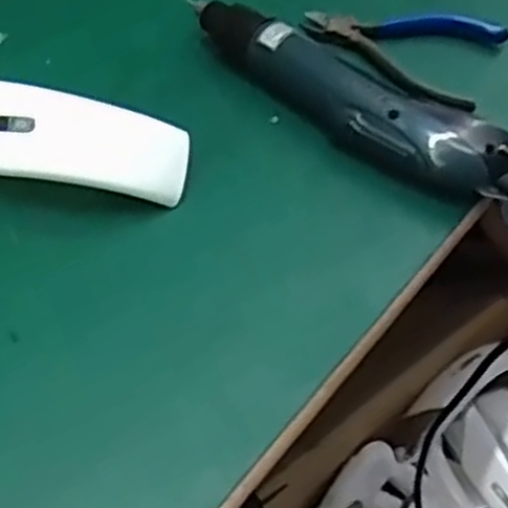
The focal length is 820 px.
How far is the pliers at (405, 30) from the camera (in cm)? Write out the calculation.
Opposite edges: (303, 21), (507, 39)
Physical span across the view ≈ 12.9 cm
Apparent span = sqrt((507 - 303)^2 + (39 - 21)^2) = 205 px
Depth = focal length * physical span / apparent span = 820 * 12.9 / 205 = 51.6 cm
